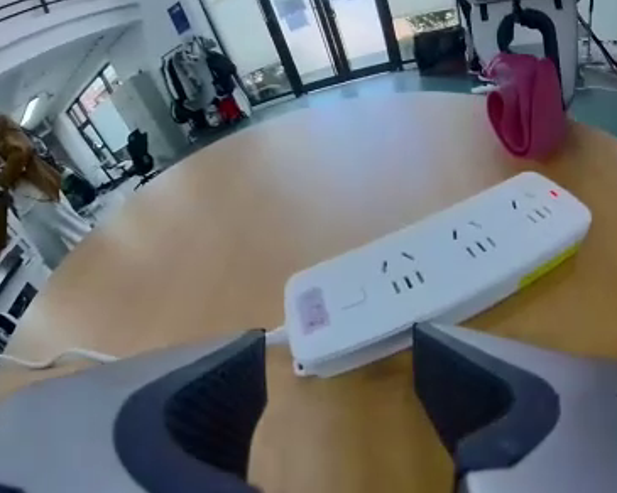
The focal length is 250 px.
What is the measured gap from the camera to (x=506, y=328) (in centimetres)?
12.3

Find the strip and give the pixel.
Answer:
(455, 250)

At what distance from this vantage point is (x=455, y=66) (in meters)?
2.400

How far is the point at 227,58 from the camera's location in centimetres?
319.7

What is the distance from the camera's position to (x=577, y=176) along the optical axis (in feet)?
0.484

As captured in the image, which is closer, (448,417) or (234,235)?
(448,417)

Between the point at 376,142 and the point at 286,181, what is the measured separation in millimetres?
137

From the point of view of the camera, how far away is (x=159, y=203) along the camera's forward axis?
504mm

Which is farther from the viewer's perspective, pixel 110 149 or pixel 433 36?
pixel 110 149

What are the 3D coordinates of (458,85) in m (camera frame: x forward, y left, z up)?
(2.127, -1.621, 1.731)

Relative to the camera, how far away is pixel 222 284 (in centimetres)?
25.6

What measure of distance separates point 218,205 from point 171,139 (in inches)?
184.72

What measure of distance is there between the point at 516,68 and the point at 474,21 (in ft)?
0.228

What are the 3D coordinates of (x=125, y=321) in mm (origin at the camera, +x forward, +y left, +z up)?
(279, 217, -95)

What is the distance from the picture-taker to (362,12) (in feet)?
8.304

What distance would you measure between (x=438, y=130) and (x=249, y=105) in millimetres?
4279

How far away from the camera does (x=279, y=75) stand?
137.20 inches

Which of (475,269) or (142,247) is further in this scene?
(142,247)
